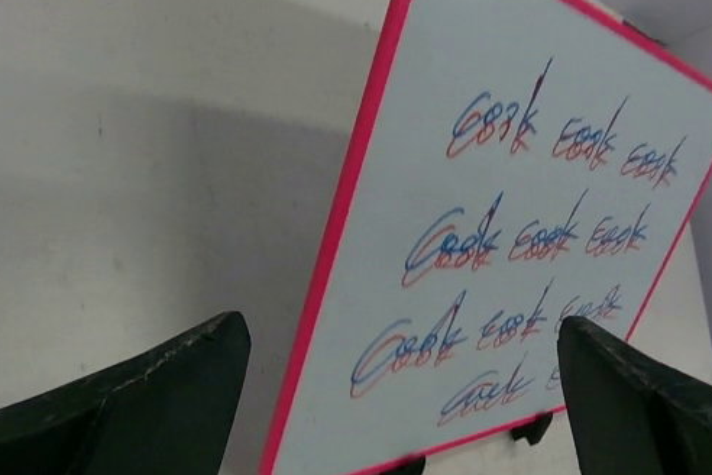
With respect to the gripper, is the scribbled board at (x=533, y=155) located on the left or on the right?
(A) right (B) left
A
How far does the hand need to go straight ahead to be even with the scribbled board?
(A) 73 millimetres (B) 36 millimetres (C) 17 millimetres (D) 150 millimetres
D
